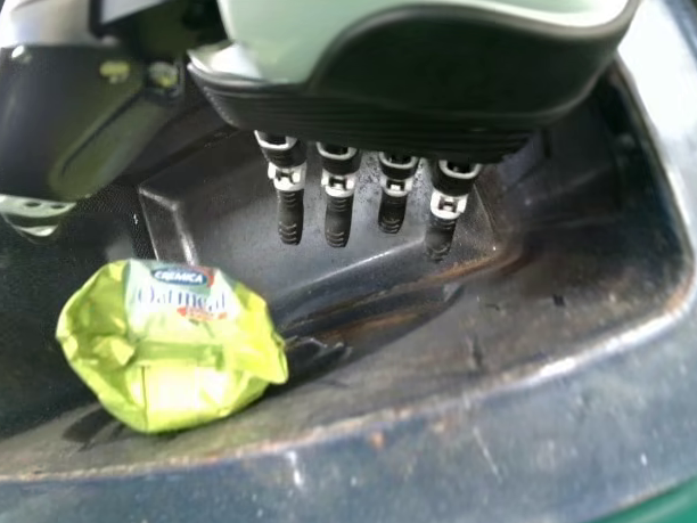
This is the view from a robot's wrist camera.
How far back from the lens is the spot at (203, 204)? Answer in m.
0.37 m

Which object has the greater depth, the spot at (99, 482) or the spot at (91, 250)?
the spot at (91, 250)

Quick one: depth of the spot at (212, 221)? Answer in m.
0.37 m

